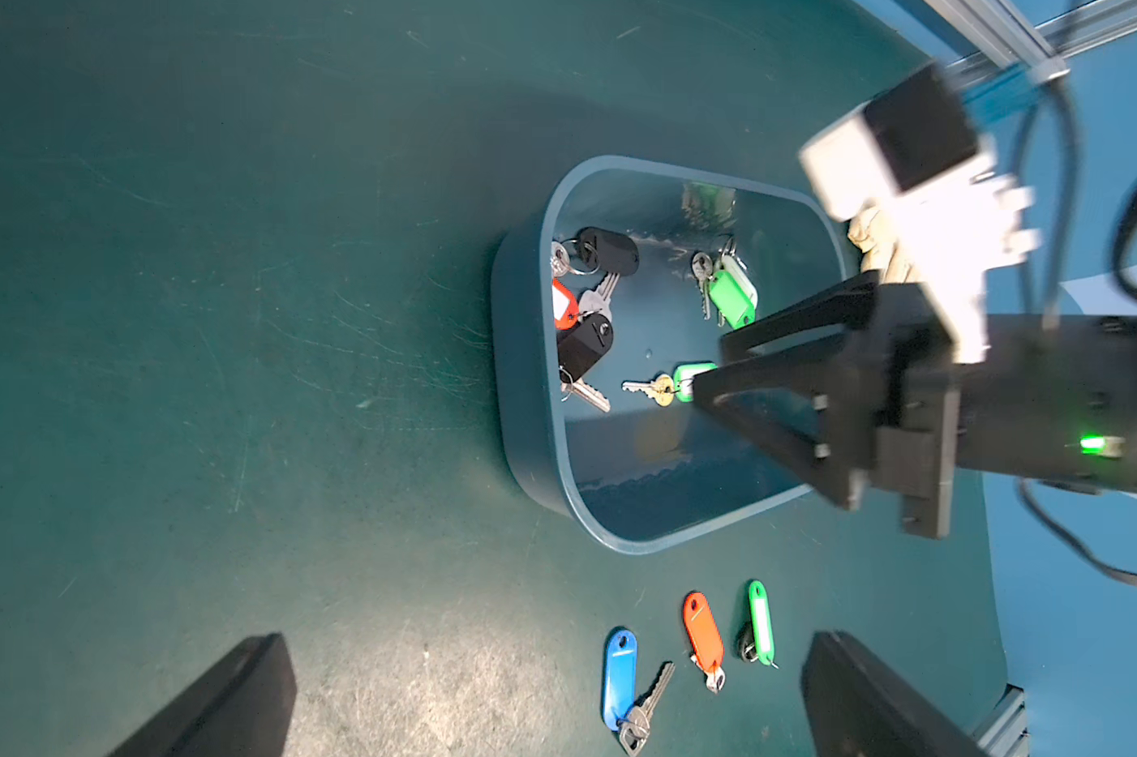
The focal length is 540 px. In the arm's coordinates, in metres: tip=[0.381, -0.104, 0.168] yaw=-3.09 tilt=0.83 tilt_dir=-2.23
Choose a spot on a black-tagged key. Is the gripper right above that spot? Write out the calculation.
Black-tagged key: pixel (609, 251)
Where the gripper would land: (327, 495)
Gap right in the image ≈ 0.147 m
Gap up in the image ≈ 0.115 m
Image right, in the arm's axes = (cos(yaw), sin(yaw)) = (cos(-3.09), sin(-3.09)) = (-0.999, -0.052)
Image up, in the arm's axes = (-sin(yaw), cos(yaw)) = (0.052, -0.999)
Move = gap right · image right + gap up · image up = 0.147 · (-0.999, -0.052) + 0.115 · (0.052, -0.999) = (-0.141, -0.123) m
Goal = tip + move = (0.381, -0.104) + (-0.141, -0.123) = (0.240, -0.227) m
Distance to move = √((-0.141)² + (-0.123)²) = 0.187 m
Lined up (within 0.02 m)? 0.187 ≥ 0.02, so no
